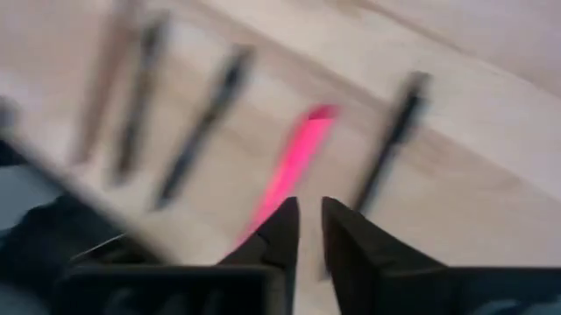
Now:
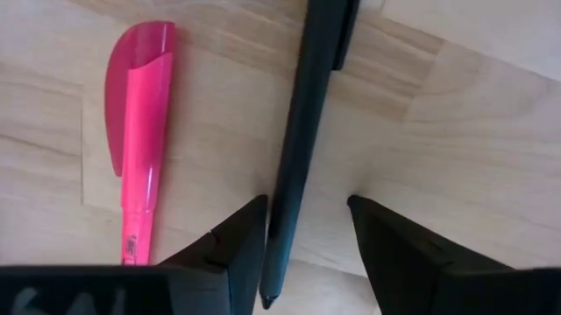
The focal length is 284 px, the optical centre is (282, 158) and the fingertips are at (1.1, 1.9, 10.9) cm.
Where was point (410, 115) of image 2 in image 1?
[435, 175]
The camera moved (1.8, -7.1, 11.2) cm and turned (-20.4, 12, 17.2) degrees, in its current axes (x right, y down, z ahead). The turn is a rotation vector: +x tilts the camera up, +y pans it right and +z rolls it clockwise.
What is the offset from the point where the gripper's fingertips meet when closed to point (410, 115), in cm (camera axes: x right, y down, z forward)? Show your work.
Same point in image 1: (435, 175)
Lens distortion: small
With the camera's turn undone = (435, 175) rotated by (20.4, -12, -17.2) degrees = (356, 38)
Shift in y = 38 - 115 = -77 px
Pixels from centre = 38 - 158 = -120 px
Depth = (focal length · move down - pixels from centre · move ahead) / shift = (284 · (-7.1) - (-120) · 11.2) / (-77) = (-2016.4 - (-1344)) / (-77) = -672.4 / (-77) = 8.7 cm
Right of the camera = (x - centre x) · depth / focal length = (410 - 282) · 8.7 / 284 = 3.9 cm
Down from the camera = (y - centre y) · depth / focal length = (115 - 158) · 8.7 / 284 = -1.3 cm
From the fingertips = (right, down, depth) - fingertips = (3.9, -1.3, 8.7) - (1.1, 1.9, 10.9) = (2.8, -3.2, -2.2) cm
If I closed now, would that point be between the fingertips? no
